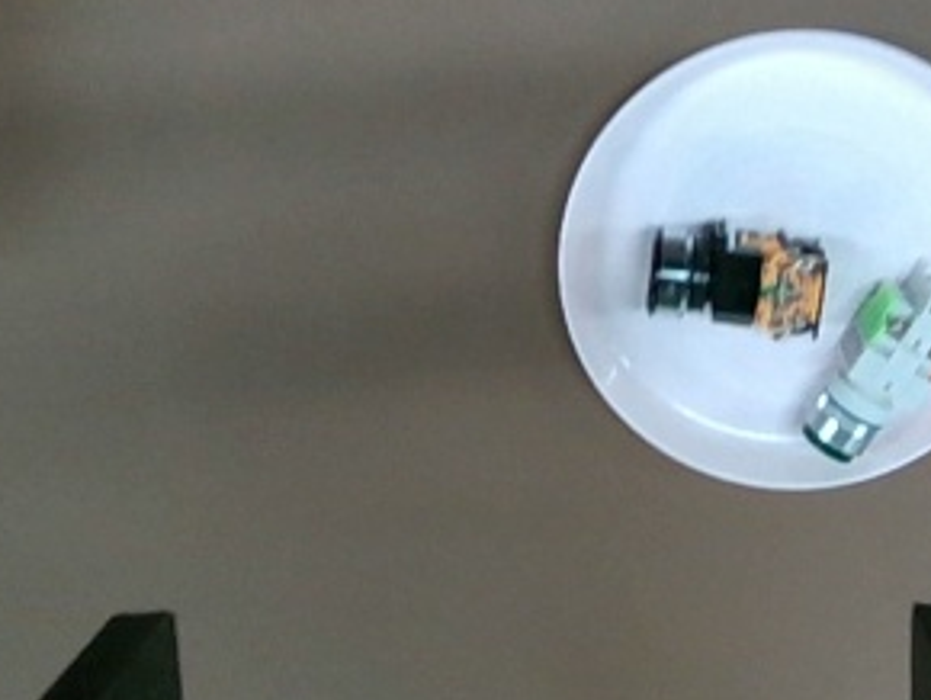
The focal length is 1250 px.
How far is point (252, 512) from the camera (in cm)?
53.7
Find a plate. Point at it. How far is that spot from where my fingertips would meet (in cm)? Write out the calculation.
Where the fingertips would meet: pixel (545, 631), depth ≈ 16.4 cm
Plate: pixel (817, 133), depth ≈ 47.7 cm
Ahead = object depth − fingertip depth = 47.7 − 16.4 = 31.3 cm
Right of the fingertips ≈ 8.4 cm
Down from the fingertips ≈ -7.7 cm
Total distance = √(ahead² + right² + down²) = √(31.3² + 8.4² + (-7.7)²) = 33.3 cm
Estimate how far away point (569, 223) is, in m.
0.482
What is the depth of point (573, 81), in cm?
48.5
